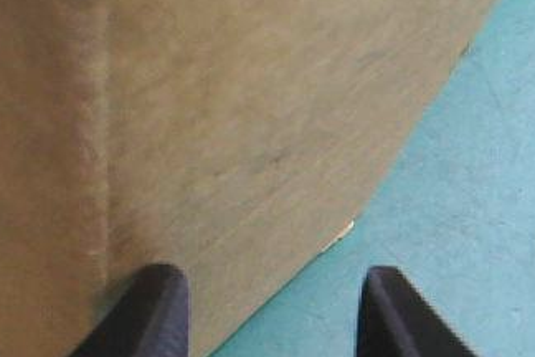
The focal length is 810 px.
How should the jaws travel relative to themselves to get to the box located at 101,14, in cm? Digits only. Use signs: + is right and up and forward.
(-1.5, +5.6, -3.5)

